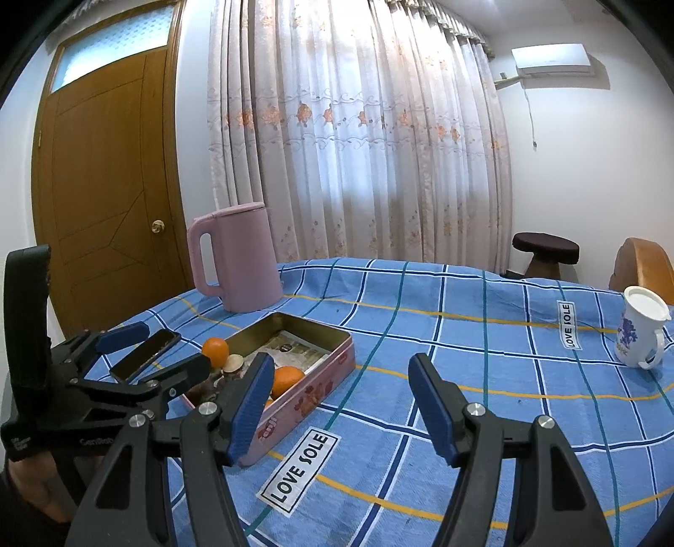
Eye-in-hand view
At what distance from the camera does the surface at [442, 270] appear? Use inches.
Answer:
The surface at [442, 270] sits about 17.8 inches away.
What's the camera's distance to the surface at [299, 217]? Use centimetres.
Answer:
Roughly 117.9 centimetres.
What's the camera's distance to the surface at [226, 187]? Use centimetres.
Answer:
Roughly 92.9 centimetres.
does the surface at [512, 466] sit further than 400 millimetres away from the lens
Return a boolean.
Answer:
false
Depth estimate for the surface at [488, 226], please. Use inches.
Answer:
Roughly 72.9 inches.
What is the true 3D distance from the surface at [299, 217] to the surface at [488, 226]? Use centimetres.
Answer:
About 158.4 centimetres apart.
